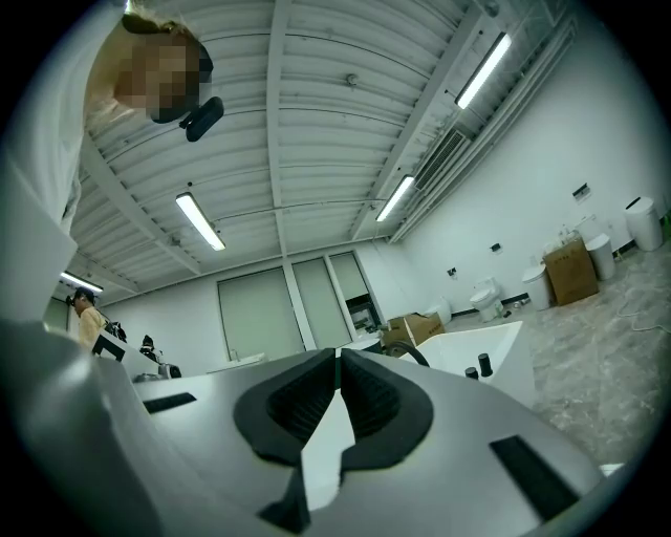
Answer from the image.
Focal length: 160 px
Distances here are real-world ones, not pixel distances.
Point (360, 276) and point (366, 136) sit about 3.0 m from each other.
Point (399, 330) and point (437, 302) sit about 1.7 m from each other.
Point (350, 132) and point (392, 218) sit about 2.7 m from each other.
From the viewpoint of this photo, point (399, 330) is 2.5 m away.
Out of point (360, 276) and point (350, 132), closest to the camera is point (350, 132).
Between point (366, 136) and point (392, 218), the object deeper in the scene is point (392, 218).
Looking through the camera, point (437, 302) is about 3.5 m away.
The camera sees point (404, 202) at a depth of 3.4 m.
